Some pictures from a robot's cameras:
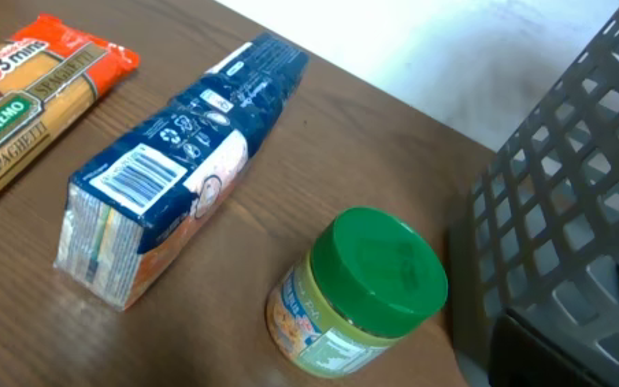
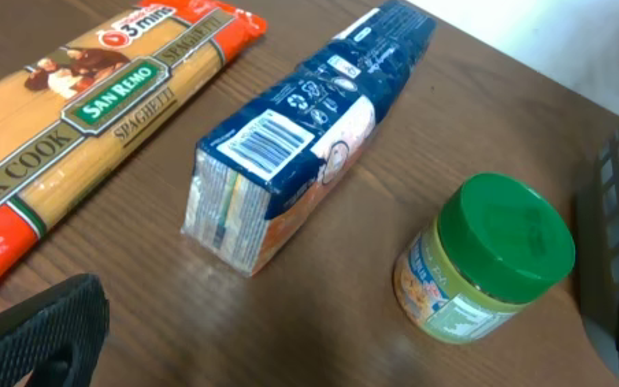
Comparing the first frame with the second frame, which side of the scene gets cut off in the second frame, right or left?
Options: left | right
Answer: right
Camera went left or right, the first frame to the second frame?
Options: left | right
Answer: left
